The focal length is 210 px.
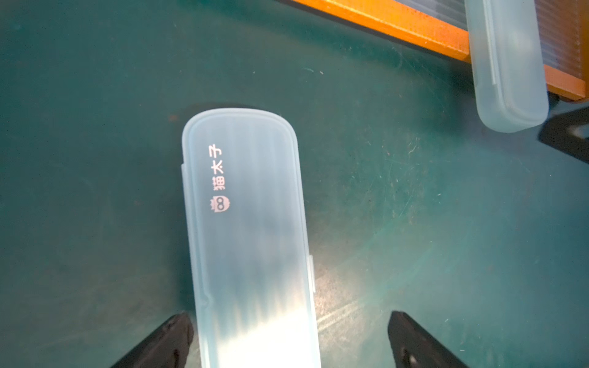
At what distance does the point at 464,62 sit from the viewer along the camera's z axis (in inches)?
8.65

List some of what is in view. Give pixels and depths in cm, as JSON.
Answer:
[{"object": "pale blue case", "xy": [248, 223], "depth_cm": 13.2}]

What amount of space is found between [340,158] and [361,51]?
91mm

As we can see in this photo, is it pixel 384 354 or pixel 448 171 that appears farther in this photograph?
pixel 448 171

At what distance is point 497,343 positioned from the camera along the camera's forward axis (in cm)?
22.1

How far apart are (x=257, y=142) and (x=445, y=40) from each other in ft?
0.623

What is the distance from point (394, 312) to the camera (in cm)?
9.0

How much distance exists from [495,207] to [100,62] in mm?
363

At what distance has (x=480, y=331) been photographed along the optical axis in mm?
213

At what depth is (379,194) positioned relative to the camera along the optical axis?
179 mm

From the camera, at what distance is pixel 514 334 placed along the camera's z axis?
0.231m

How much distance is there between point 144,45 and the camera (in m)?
0.127

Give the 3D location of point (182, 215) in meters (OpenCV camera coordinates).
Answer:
(-0.068, 0.013, 0.129)

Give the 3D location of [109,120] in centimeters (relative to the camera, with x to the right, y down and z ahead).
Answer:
(-10.5, -4.0, 11.9)

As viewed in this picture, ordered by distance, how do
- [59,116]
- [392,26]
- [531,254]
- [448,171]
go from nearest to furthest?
[59,116] < [392,26] < [448,171] < [531,254]

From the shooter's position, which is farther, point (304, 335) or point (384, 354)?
point (384, 354)

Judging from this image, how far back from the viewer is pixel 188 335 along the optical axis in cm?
9.1

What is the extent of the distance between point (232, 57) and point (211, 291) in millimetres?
145
